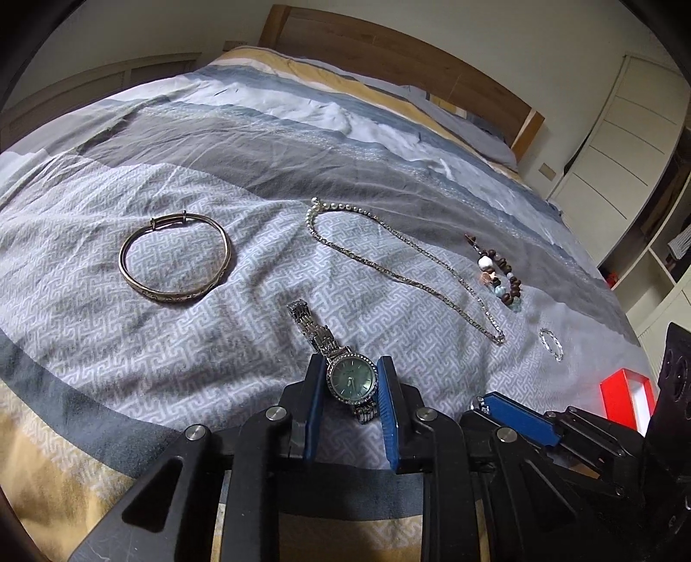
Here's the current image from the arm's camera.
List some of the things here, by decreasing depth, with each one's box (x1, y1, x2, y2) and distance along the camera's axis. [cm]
brown beaded bracelet: [465, 234, 521, 307], 23.0 cm
silver wristwatch: [288, 300, 378, 424], 11.4 cm

